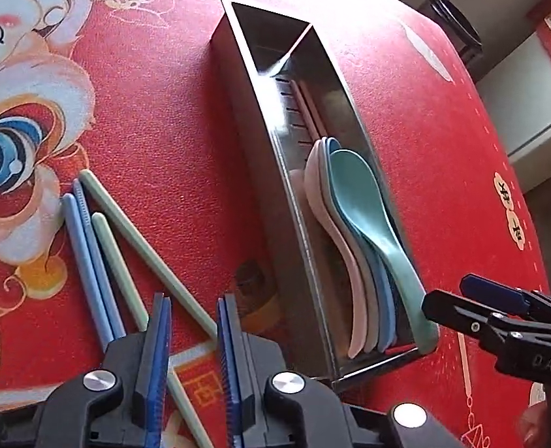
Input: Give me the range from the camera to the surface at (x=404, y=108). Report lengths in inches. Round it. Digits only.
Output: 17
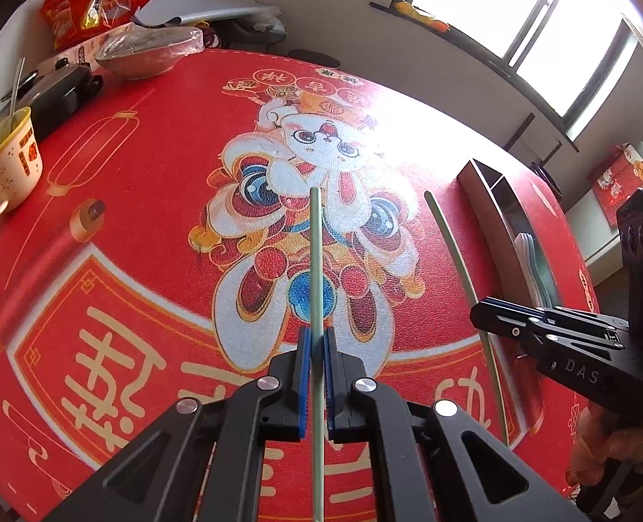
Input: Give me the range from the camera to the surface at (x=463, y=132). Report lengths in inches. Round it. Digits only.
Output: 19
